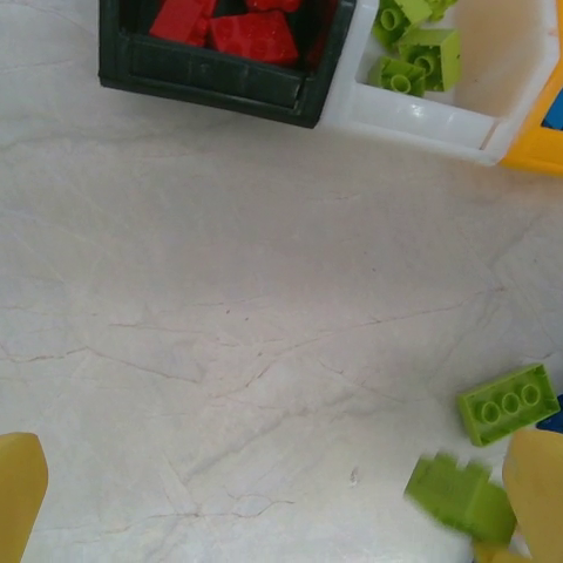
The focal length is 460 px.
Q: which way should the gripper go, right or left, to line up with the green brick at column 520, row 399? Format: JSON
A: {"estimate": "right"}
Q: Would moving the gripper ahead by 25 centimetres carry its fingertips past the green brick at column 520, row 399? Format: JSON
A: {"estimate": true}
